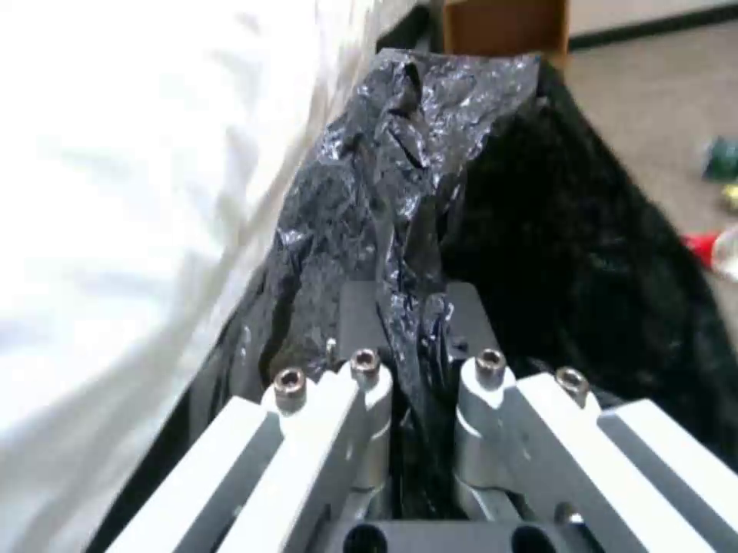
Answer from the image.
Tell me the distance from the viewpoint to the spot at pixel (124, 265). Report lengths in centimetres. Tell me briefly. The spot at pixel (124, 265) sits 24.2 cm from the camera.
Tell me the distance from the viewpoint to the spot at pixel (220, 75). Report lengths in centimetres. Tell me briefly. The spot at pixel (220, 75) sits 33.3 cm from the camera.
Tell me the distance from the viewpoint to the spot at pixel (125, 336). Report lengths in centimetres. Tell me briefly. The spot at pixel (125, 336) sits 24.2 cm from the camera.
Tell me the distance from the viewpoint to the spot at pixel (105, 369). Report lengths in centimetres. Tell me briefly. The spot at pixel (105, 369) sits 23.3 cm from the camera.
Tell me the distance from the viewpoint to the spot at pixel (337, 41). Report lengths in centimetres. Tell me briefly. The spot at pixel (337, 41) sits 54.1 cm from the camera.
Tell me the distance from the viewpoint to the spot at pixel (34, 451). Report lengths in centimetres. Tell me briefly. The spot at pixel (34, 451) sits 20.8 cm from the camera.
